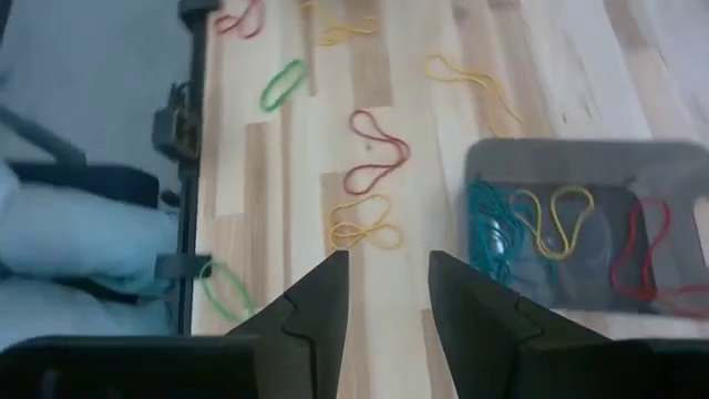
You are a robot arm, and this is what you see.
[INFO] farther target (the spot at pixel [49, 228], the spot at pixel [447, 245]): the spot at pixel [49, 228]
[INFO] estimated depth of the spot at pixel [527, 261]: 34.8cm
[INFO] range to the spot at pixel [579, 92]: 39.8cm
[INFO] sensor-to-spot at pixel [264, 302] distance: 36.6cm
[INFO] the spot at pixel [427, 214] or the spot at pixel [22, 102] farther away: the spot at pixel [22, 102]
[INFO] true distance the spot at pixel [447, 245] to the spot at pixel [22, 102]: 199.9cm
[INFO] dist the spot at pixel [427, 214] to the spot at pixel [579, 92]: 22.3cm
